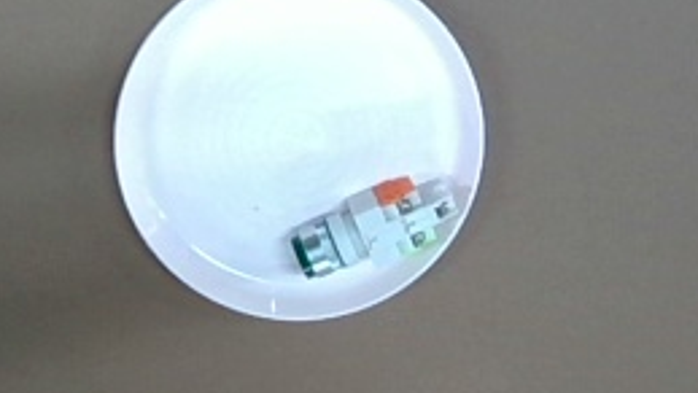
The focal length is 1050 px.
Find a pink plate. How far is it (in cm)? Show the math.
Pixel: (216, 130)
Endpoints: (114, 139), (483, 139)
Apparent size = 483 − 114 = 369 px
Real size ≈ 18.5 cm
Distance = focal length × real size ÷ apparent size = 1050 × 18.5 ÷ 369 = 52.6 cm
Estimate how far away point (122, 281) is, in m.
0.557
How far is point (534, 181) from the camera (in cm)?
54.1
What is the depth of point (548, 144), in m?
0.536
